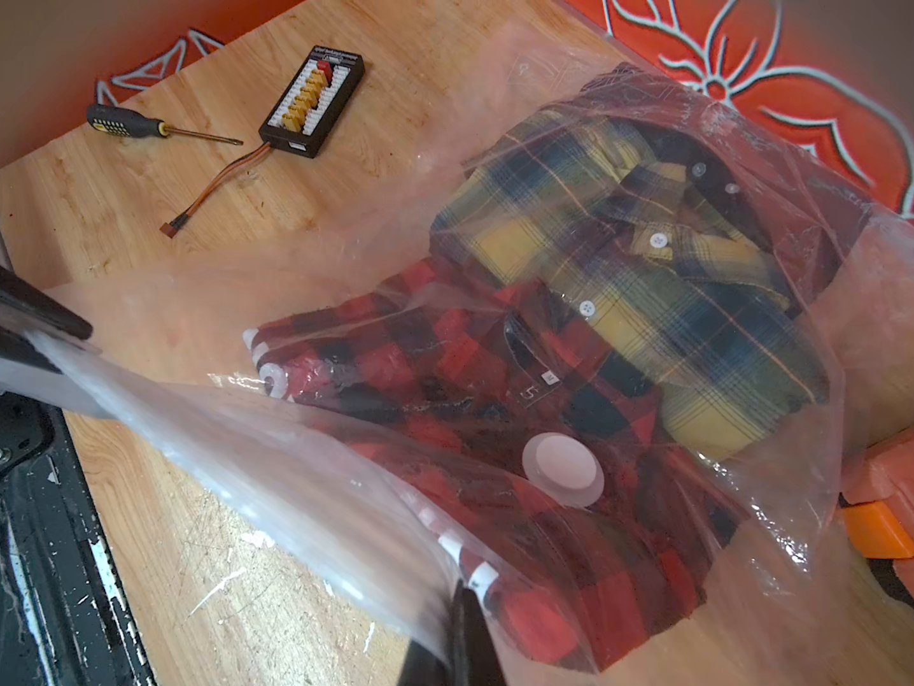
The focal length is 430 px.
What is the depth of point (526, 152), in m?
0.40
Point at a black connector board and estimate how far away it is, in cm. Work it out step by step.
Location: (342, 67)
Edge pixels: (289, 85), (339, 115)
Span in the image = √((339 - 289)² + (115 - 85)²) = 58 px
Real span ≈ 7.3 cm
Depth = focal length · real span / span in the image = 430 · 7.3 / 58 = 54.1 cm
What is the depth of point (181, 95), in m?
0.55
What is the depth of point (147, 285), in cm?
45.1
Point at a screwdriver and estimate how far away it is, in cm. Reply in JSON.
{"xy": [117, 120], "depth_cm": 51.5}
